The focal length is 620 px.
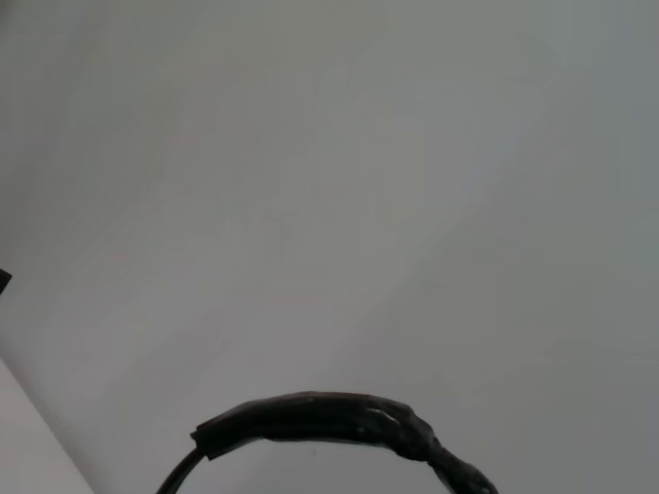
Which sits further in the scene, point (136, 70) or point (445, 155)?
point (136, 70)

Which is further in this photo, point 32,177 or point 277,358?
point 32,177

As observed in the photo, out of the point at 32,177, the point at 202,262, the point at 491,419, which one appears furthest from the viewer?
the point at 32,177

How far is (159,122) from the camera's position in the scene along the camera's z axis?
2.005 ft

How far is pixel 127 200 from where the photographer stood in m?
0.596

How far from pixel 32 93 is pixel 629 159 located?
60.5cm

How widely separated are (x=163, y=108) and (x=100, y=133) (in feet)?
0.247

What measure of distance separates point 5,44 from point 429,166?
548mm

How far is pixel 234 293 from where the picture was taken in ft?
1.703

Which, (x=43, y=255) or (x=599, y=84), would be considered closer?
(x=599, y=84)

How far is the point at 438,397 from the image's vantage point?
0.429 meters

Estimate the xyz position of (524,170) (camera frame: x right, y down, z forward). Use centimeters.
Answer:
(13.9, -5.8, 46.2)

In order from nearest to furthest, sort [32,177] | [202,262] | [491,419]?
[491,419] < [202,262] < [32,177]

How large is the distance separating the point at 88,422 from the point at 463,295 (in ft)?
1.071

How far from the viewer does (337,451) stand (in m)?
0.440

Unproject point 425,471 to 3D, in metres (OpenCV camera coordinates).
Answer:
(0.059, 0.148, 0.415)

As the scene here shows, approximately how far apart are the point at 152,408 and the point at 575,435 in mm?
317

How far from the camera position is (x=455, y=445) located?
0.414m

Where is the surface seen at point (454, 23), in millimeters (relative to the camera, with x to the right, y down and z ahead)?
(97, -185, 514)

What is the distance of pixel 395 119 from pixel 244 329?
0.696ft

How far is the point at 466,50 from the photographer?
0.505 meters

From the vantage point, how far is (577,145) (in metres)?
0.452

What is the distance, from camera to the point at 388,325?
1.512 feet
